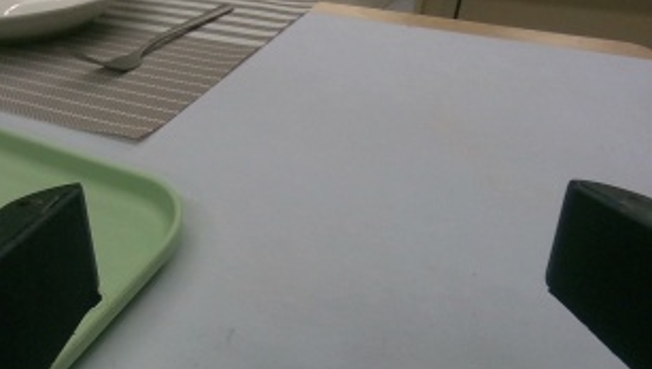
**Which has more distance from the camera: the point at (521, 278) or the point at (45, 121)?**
The point at (45, 121)

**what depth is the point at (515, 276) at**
18.2 cm

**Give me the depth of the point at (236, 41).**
37.1 cm

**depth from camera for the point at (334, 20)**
41.9 cm

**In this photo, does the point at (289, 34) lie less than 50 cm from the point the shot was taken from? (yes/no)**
Yes

